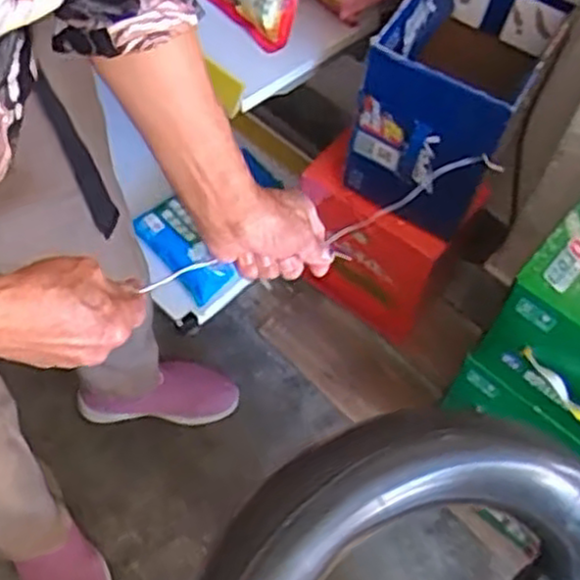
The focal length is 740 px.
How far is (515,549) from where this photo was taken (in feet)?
3.563

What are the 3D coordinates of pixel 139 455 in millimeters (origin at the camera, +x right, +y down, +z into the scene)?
(-228, 250, 1141)

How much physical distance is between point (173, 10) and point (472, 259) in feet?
3.110

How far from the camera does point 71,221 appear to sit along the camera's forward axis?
68.4cm

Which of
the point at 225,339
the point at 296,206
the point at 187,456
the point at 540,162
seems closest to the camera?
the point at 296,206

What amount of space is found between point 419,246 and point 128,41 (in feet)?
2.098

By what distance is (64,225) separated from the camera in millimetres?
690

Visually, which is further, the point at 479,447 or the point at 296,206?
the point at 296,206

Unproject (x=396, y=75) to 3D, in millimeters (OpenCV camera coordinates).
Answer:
(122, -245, 841)

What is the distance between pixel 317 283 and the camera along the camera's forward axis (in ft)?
4.353

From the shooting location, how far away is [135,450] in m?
1.145

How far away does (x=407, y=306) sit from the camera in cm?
110.3

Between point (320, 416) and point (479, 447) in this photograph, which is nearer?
point (479, 447)

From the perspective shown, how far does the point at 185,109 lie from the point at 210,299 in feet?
2.393

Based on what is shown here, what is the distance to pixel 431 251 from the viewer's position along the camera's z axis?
102.1 centimetres

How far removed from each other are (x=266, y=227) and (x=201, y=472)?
695 millimetres

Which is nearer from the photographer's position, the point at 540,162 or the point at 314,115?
the point at 540,162

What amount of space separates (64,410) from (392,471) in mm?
1039

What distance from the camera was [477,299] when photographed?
4.186 feet

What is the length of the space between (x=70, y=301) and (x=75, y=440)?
755mm

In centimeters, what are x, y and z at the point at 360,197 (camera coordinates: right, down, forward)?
(9.9, -13.1, 104.3)

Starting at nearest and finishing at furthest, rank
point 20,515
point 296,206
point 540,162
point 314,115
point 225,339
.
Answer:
point 296,206
point 20,515
point 540,162
point 225,339
point 314,115

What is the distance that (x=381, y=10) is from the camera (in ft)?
3.237
